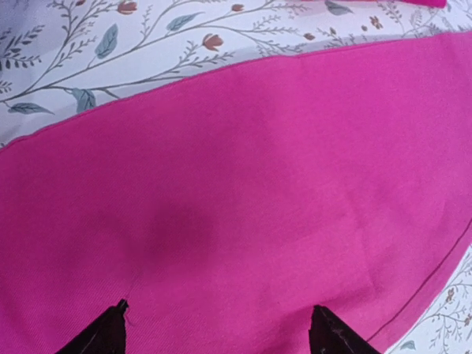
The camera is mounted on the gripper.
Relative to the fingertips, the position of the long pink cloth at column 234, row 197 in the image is higher.
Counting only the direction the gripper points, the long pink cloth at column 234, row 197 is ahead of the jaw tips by 3.0in.
